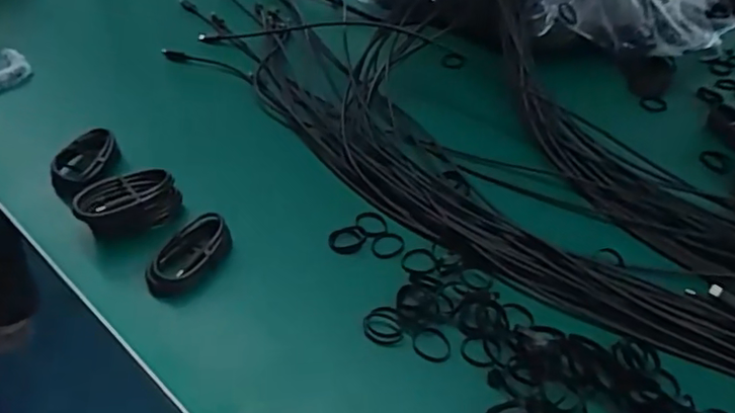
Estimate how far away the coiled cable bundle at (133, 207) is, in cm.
48.5
